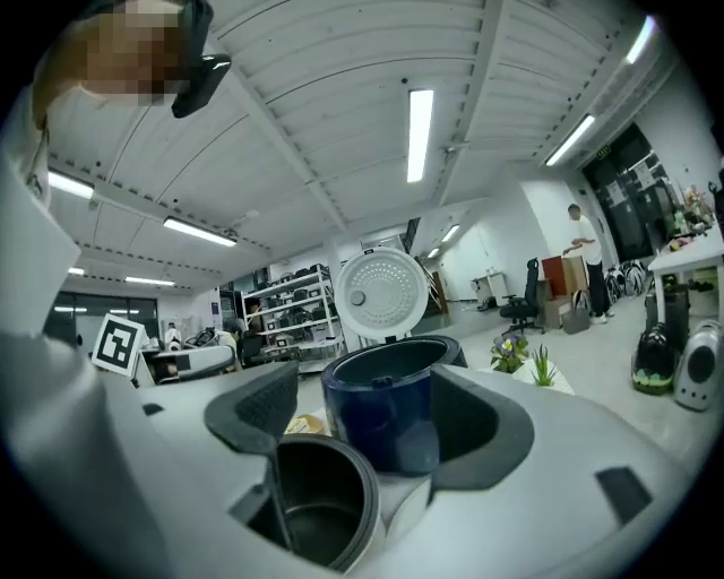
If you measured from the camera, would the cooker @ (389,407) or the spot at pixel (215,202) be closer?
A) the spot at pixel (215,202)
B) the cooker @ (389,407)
B
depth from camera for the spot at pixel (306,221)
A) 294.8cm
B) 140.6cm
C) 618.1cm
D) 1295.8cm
A
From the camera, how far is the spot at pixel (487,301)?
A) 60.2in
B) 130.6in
B
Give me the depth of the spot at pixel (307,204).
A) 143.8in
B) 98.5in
B
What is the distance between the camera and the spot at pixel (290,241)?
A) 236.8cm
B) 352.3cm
B
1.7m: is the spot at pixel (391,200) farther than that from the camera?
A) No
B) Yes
B
